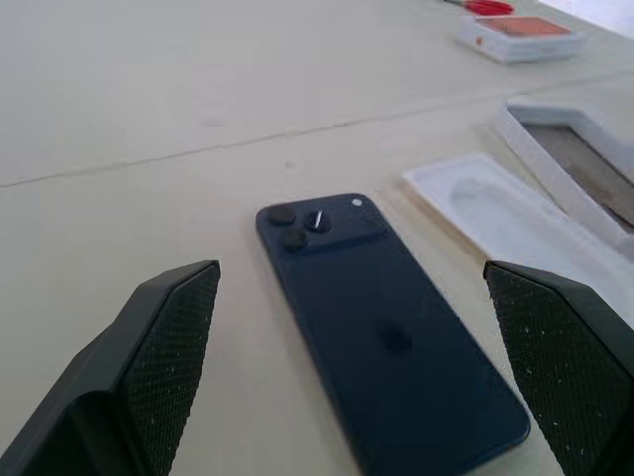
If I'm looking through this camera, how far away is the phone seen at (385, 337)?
17.5 centimetres.
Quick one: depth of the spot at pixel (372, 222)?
22.7 centimetres.
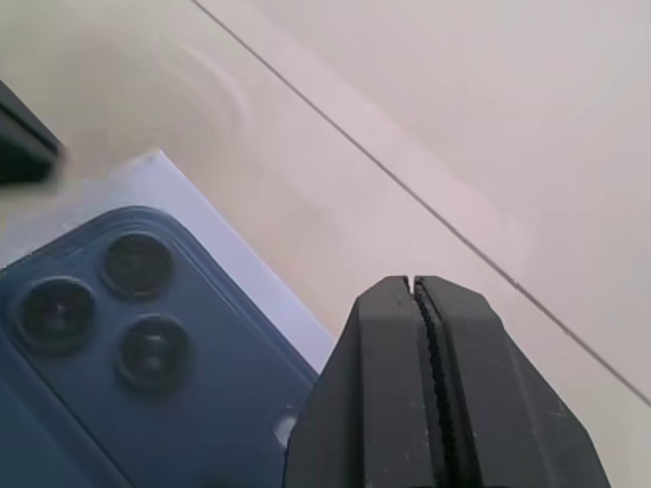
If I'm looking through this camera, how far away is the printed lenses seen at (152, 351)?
13.1 centimetres.
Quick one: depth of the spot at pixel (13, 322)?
12.5 centimetres.
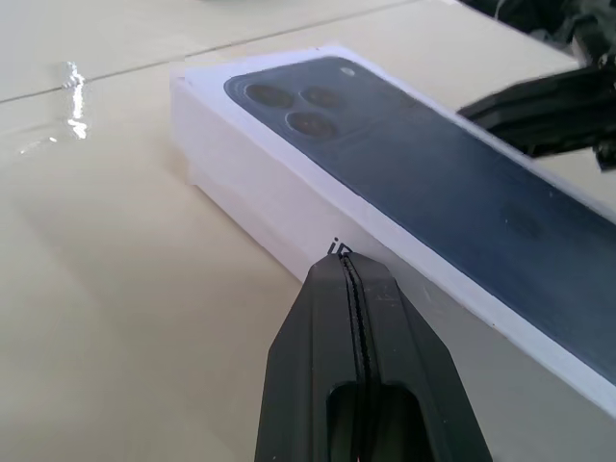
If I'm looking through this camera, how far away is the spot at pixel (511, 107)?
15.2 centimetres.
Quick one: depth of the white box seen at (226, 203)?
14.9 centimetres.
